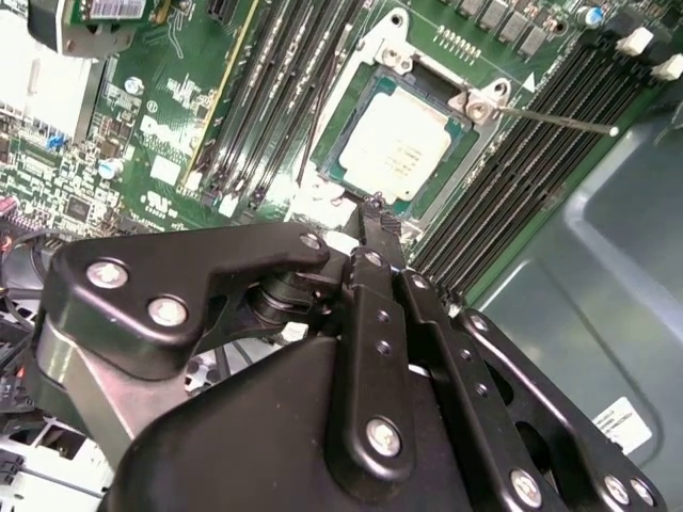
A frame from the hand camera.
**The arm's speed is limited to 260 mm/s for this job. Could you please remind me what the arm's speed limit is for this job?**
260 mm/s

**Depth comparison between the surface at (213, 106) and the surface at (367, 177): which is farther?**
the surface at (367, 177)

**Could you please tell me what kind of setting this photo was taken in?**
Inside an open computer case

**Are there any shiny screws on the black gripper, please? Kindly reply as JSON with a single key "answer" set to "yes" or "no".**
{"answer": "yes"}

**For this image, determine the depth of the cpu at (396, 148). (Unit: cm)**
19.9 cm

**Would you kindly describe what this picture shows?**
A black mechanical gripper with several jointed fingers reaches toward a square processor on a green circuit board, with rows of long dark slots on either side.

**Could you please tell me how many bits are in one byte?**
Eight bits

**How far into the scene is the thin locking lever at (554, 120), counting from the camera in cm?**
15.2 cm

